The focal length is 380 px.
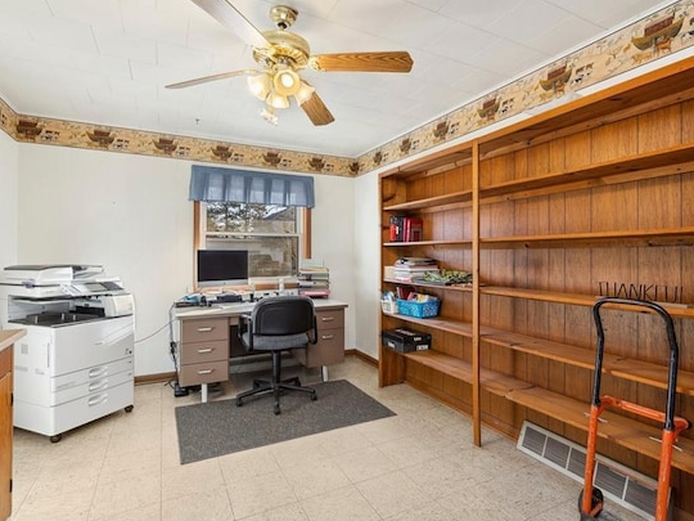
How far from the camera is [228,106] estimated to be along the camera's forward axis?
10.6 feet

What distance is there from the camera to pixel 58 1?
6.37 ft

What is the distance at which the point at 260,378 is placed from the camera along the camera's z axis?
3.86 m

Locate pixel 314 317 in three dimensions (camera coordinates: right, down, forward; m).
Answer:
(-0.29, 0.51, 3.39)

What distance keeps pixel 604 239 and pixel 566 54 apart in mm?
1211

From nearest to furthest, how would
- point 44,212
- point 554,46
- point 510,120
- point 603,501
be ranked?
point 603,501
point 554,46
point 510,120
point 44,212

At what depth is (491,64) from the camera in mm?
2505

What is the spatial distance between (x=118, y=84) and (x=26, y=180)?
145cm

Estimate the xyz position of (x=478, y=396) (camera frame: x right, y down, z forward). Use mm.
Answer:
(902, 932, 2555)

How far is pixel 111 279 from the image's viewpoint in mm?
3086

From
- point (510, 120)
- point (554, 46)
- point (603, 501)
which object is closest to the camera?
point (603, 501)

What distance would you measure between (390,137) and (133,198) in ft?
8.89

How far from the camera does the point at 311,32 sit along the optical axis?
2161 mm

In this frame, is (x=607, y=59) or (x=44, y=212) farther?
(x=44, y=212)

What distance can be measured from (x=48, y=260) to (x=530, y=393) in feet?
13.5

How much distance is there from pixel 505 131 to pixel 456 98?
0.89 m

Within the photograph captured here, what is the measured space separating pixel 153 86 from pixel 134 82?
0.41 ft

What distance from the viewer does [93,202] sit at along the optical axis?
368cm

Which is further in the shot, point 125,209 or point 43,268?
point 125,209

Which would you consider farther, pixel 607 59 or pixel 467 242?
pixel 467 242

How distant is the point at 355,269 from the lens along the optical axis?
15.9ft

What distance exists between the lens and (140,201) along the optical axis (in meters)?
3.86

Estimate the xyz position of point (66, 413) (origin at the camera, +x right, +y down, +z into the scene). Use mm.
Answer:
(-1927, 1052, 2651)
